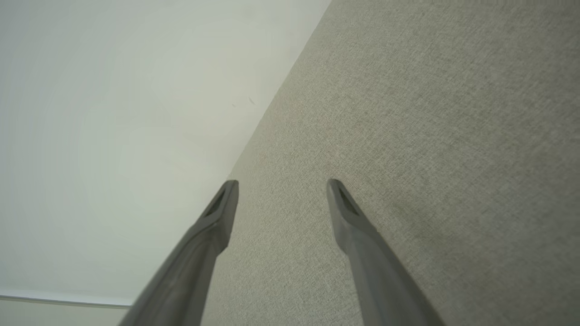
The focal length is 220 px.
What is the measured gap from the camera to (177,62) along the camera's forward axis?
19.24 inches

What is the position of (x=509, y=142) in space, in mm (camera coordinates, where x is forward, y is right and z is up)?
(107, 111, 10)

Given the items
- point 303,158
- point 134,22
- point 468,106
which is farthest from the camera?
point 134,22

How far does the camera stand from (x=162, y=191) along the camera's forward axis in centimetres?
67.4

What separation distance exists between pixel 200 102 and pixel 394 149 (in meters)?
0.509

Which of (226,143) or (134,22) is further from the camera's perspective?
(226,143)

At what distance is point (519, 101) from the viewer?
4.25 inches

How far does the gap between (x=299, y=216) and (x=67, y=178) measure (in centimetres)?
72.8

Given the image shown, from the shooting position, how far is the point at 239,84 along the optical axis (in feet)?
1.786

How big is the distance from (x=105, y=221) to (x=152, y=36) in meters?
0.603

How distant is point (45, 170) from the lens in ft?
1.851

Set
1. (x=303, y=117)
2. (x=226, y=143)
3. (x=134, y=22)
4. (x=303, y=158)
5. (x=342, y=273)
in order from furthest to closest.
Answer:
(x=226, y=143), (x=134, y=22), (x=303, y=117), (x=303, y=158), (x=342, y=273)

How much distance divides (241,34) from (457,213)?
1.689 ft

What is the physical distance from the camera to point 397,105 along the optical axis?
0.537ft

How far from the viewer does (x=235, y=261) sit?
28.0 cm

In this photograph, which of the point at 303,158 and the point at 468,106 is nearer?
the point at 468,106

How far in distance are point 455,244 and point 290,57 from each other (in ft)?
1.694

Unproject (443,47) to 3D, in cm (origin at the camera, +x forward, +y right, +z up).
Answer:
(14.9, 10.6, 7.8)

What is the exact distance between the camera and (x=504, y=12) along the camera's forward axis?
12.4cm

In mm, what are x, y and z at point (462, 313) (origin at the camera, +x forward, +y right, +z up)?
(105, 86, -75)

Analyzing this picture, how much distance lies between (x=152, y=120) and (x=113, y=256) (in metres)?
0.602

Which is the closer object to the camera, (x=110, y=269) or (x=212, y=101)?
(x=212, y=101)

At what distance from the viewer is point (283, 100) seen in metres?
0.347
